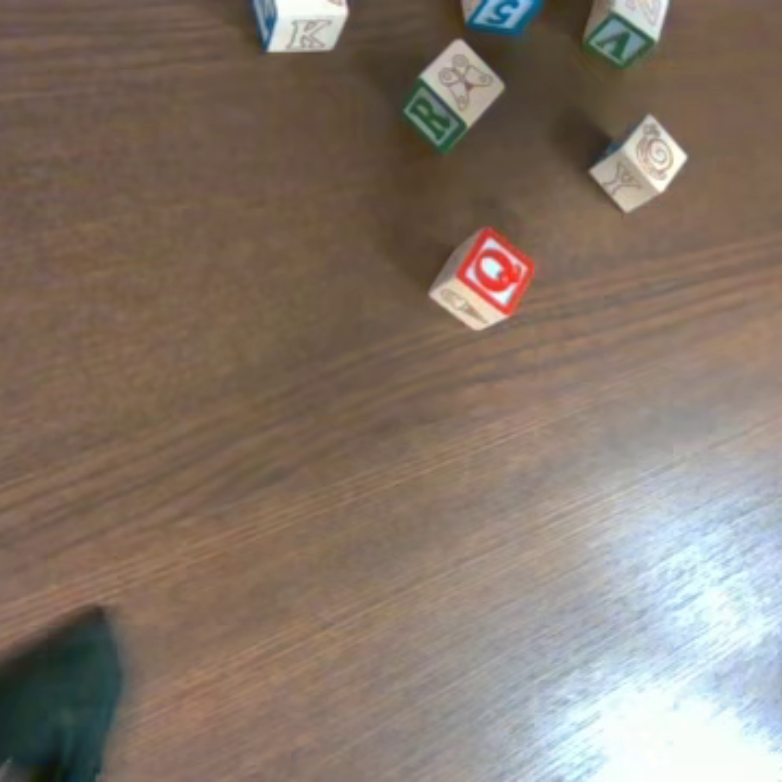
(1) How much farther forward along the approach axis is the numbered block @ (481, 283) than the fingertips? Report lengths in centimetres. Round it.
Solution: 22
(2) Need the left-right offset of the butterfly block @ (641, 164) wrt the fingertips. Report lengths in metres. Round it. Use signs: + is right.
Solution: +0.09
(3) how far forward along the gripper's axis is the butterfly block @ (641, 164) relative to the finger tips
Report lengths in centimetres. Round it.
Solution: 29
